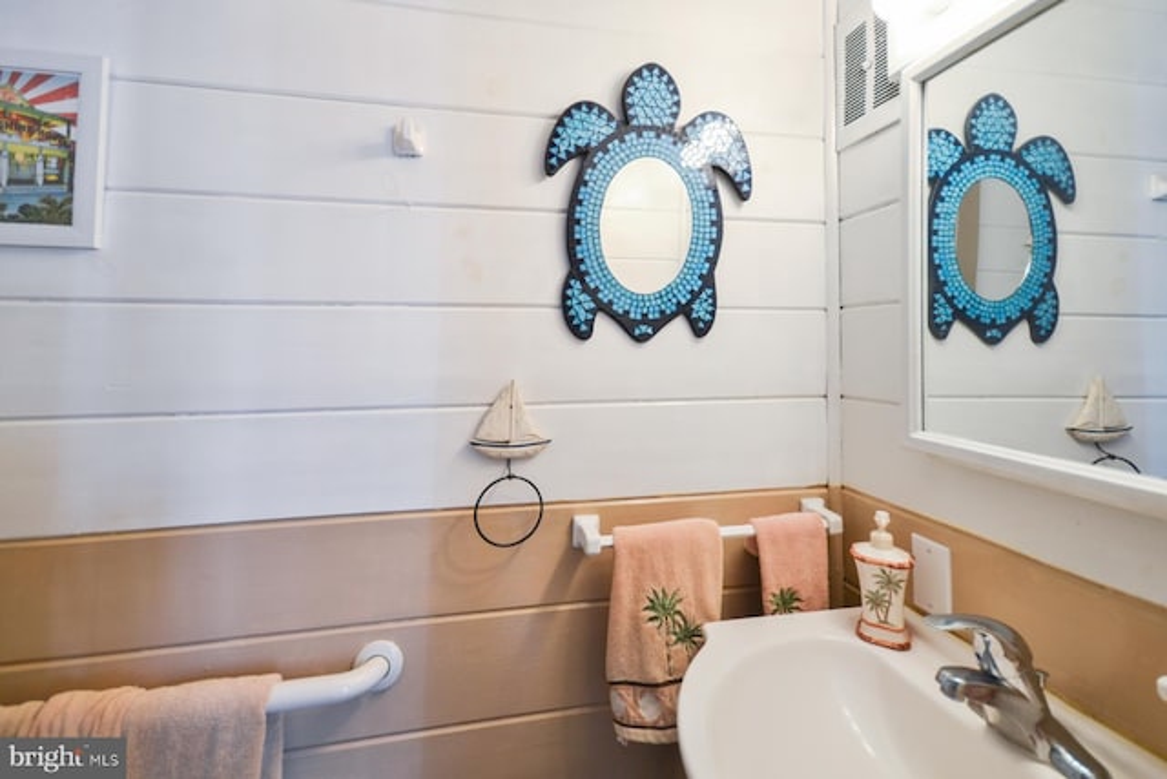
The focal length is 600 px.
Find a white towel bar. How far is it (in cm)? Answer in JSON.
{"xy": [598, 540], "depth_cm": 93.3}
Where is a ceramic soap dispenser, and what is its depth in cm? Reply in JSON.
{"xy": [883, 588], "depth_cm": 87.5}
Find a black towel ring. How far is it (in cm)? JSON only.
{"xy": [489, 489], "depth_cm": 96.6}
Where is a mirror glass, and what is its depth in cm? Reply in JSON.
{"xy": [646, 225], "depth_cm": 100.0}
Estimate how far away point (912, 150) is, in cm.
91.1
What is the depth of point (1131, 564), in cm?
67.5
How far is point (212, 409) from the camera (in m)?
0.889
